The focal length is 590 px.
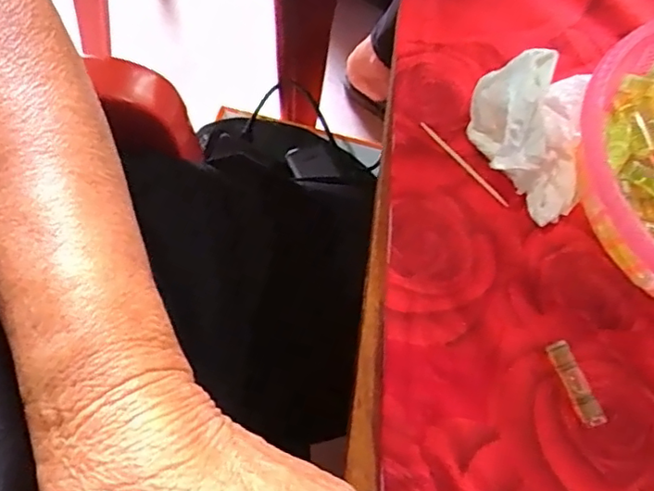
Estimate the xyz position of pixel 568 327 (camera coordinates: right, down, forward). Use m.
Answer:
(0.118, 0.040, 0.286)

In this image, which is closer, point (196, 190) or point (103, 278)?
point (103, 278)

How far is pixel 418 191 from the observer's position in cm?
30.5

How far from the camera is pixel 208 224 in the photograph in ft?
1.261

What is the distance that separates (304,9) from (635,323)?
0.501m

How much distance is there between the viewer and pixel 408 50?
33.6 cm

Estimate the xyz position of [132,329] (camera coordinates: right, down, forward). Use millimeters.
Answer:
(-58, 25, 175)

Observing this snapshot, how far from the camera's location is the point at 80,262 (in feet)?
0.576

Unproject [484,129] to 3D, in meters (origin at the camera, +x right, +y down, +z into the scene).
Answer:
(0.083, -0.061, 0.306)

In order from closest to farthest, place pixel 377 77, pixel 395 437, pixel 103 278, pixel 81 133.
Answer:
pixel 103 278
pixel 81 133
pixel 395 437
pixel 377 77

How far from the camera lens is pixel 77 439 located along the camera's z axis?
156 mm

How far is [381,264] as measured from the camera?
11.47 inches

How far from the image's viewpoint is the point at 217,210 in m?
0.381

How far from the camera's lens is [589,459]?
0.873 feet

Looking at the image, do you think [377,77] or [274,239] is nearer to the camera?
[274,239]

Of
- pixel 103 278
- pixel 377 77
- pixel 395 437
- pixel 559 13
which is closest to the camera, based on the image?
pixel 103 278

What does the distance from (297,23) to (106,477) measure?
602mm

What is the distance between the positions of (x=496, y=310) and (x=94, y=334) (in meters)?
0.193

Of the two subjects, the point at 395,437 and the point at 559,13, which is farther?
the point at 559,13

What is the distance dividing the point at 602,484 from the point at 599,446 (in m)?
0.017

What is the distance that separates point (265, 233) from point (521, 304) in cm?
17.1

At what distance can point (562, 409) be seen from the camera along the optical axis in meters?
0.271

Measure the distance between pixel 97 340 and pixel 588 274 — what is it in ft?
0.779
